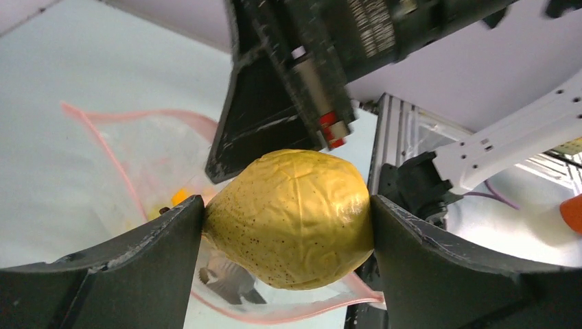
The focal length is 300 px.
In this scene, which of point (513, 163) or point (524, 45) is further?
point (524, 45)

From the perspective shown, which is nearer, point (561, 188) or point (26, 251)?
point (26, 251)

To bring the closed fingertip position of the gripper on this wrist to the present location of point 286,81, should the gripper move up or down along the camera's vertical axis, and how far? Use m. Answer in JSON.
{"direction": "up", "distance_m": 0.061}

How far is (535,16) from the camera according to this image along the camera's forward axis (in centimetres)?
50.7

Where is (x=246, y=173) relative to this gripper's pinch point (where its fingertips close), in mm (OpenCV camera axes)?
(-19, -15, -16)

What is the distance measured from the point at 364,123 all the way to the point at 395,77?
0.466 ft

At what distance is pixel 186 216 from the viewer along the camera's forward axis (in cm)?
11.5

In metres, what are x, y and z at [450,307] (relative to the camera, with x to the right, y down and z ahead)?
(0.040, 0.036, 0.074)

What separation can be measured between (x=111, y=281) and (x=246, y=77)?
11.9 cm

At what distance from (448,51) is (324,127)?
0.575m

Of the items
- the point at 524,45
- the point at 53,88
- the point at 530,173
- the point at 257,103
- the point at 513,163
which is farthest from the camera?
the point at 530,173

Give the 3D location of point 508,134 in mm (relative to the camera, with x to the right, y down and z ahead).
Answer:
(259, -36, 353)

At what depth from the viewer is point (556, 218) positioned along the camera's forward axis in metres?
0.645

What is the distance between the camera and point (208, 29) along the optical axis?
26.76 inches

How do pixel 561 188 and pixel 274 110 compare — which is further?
pixel 561 188

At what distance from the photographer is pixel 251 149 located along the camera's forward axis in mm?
184

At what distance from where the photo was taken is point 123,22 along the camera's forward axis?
615mm

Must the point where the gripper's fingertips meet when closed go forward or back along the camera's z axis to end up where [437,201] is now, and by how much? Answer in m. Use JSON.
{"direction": "forward", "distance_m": 0.255}

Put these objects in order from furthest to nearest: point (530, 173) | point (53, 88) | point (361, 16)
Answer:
point (530, 173), point (53, 88), point (361, 16)

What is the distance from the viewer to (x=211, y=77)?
0.596 meters

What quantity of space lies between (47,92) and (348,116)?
0.556 m

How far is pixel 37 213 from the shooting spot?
387 millimetres

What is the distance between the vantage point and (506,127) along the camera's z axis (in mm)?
357

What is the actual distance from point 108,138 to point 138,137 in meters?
0.045

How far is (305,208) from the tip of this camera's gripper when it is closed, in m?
0.033

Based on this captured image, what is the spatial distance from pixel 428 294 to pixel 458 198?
1.212 ft

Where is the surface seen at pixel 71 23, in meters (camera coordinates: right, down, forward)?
(-0.437, -0.279, 0.577)
